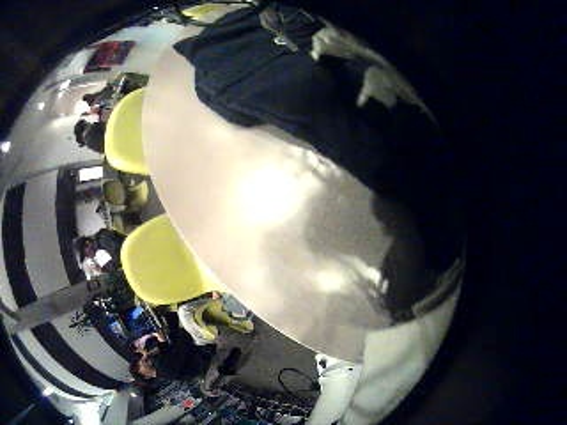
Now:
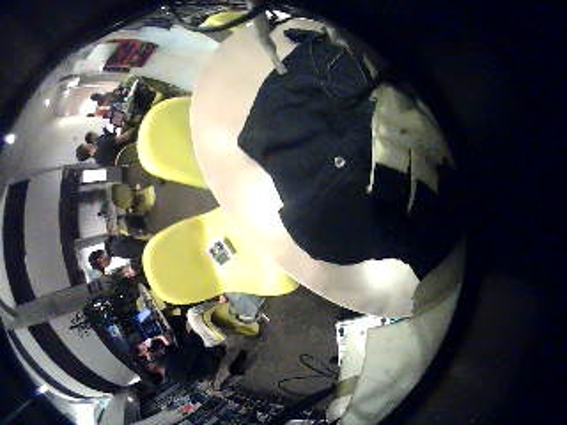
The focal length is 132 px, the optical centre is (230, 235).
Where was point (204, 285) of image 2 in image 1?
[186, 285]
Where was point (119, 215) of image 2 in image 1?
[113, 212]
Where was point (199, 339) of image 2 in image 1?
[189, 337]
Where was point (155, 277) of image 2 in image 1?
[134, 276]
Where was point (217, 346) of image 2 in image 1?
[207, 344]
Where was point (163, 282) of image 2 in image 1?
[143, 281]
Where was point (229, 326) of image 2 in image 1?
[222, 323]
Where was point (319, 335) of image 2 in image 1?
hidden
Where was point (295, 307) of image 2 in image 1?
hidden
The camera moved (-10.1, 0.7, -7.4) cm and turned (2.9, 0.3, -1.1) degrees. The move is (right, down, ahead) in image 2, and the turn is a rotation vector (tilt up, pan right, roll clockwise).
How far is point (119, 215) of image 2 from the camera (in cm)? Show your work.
Match in image 1: (113, 212)
Lens distortion: too large to triangulate
Depth by eye ~ 244.4 cm
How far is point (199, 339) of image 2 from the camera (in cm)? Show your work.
Match in image 1: (189, 337)
Lens distortion: too large to triangulate
Depth by eye ~ 101.5 cm
